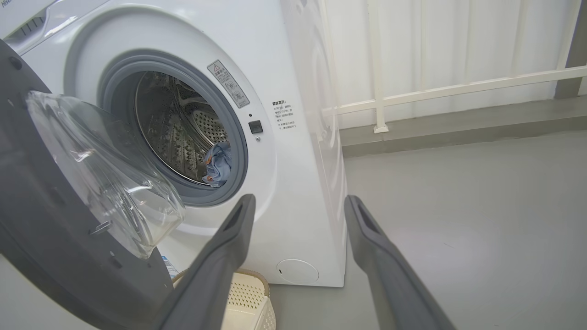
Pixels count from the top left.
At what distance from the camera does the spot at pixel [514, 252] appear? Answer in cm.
About 50.5 centimetres.

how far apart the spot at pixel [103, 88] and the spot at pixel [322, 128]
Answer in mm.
Roughly 434 millimetres.

